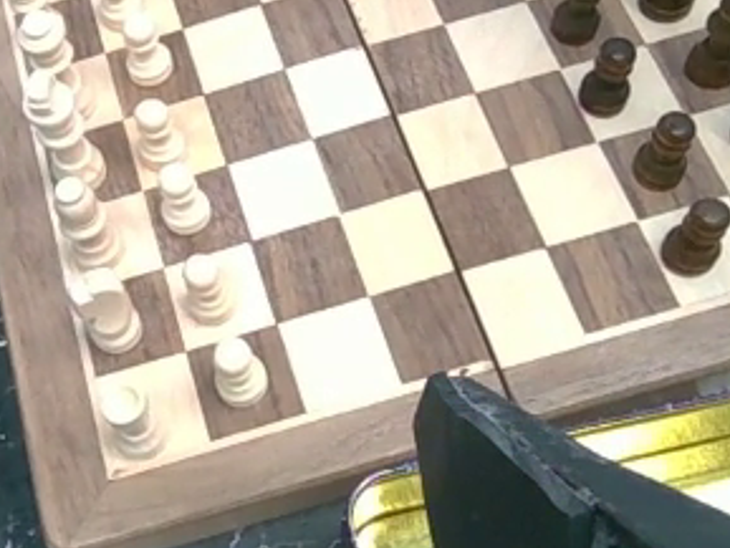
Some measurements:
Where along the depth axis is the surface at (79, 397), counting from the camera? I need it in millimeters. 334
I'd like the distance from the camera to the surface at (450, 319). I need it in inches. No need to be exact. 14
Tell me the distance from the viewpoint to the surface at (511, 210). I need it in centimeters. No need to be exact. 36
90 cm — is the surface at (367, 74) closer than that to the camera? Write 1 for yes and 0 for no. 1
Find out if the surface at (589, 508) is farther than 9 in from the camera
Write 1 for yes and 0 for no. 0
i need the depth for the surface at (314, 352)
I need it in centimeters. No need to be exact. 34
